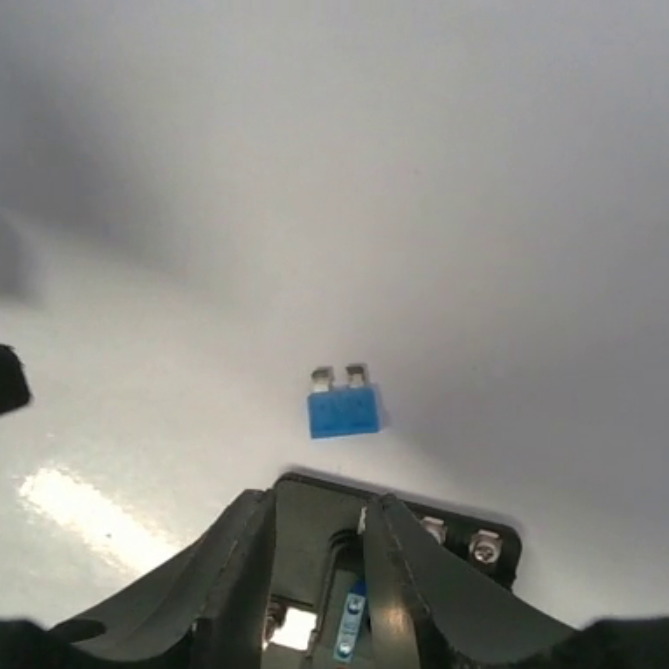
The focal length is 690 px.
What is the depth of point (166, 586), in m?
0.091
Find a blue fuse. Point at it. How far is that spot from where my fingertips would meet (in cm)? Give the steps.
Where the fingertips would meet: at (305, 507), depth: about 14.9 cm
Blue fuse: at (339, 411), depth: about 19.2 cm
Forward = object depth - fingertip depth = 19.2 - 14.9 = 4.3 cm
Right of the fingertips: about 0.8 cm
Down from the fingertips: about -2.1 cm
Total distance = sqrt(forward^2 + right^2 + down^2) = sqrt(4.3^2 + 0.8^2 + (-2.1)^2) = 4.9 cm
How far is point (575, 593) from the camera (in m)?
0.192
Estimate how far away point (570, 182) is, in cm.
17.6
